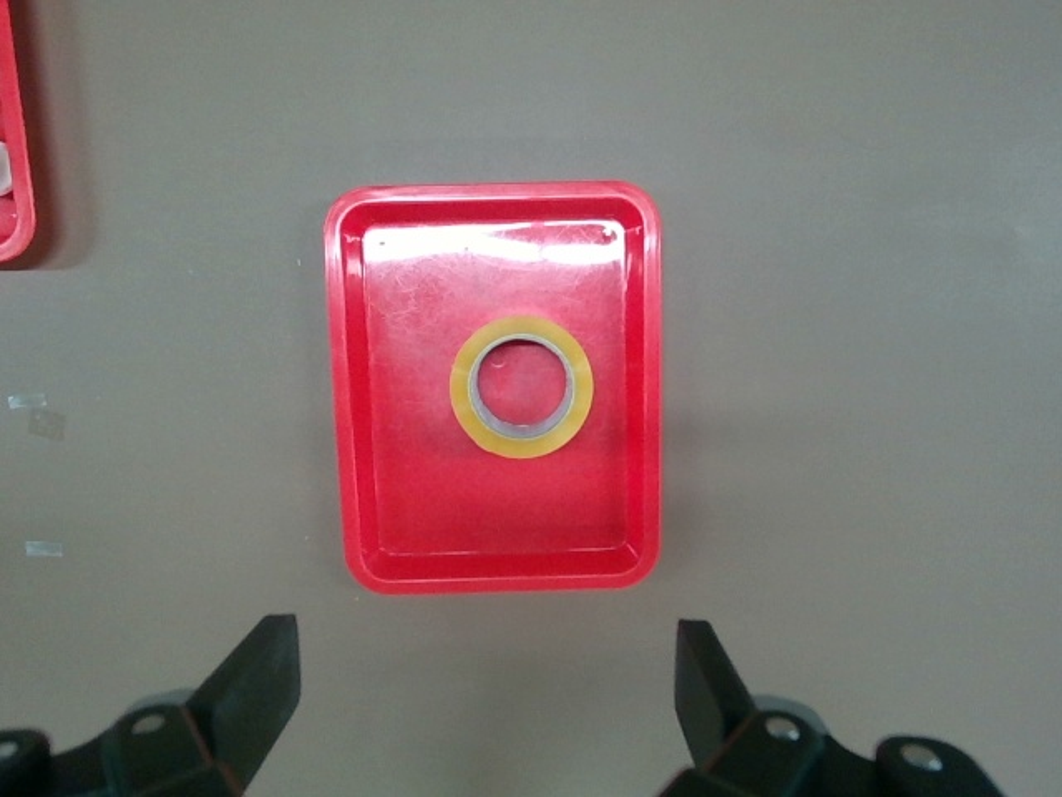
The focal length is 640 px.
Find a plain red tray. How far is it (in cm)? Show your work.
Pixel: (428, 264)
Opposite edges: (491, 184), (501, 589)
Span in the image = √((501 − 491)² + (589 − 184)²) = 405 px
True span ≈ 33.2 cm
Distance from the camera = focal length × true span ÷ span in the image = 640 × 33.2 ÷ 405 = 52.5 cm
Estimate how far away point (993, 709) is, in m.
0.594
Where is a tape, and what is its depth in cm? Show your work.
Pixel: (518, 440)
Opposite edges: (450, 386), (593, 386)
Span in the image = 593 − 450 = 143 px
True span ≈ 11.1 cm
Distance from the camera = focal length × true span ÷ span in the image = 640 × 11.1 ÷ 143 = 49.7 cm
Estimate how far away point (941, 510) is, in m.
0.569
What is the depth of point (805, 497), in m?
0.566
